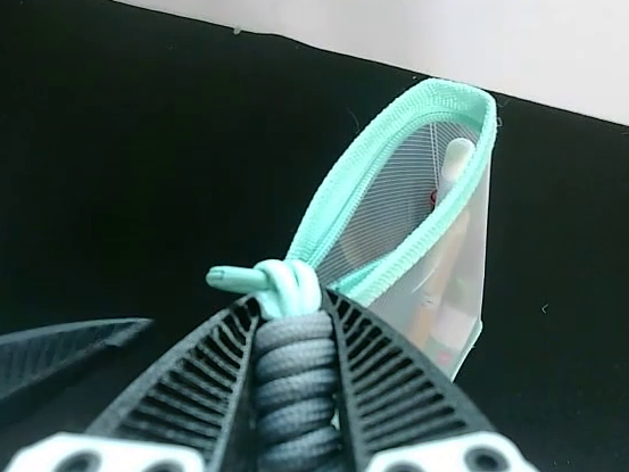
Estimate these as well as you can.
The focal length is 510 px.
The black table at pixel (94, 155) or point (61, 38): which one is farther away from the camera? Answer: point (61, 38)
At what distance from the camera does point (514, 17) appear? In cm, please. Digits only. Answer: 41.6
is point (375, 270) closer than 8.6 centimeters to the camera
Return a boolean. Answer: False
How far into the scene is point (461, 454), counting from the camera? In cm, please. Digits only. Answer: 7.9
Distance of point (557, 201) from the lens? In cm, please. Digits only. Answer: 40.9
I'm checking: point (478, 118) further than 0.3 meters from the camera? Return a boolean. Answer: False
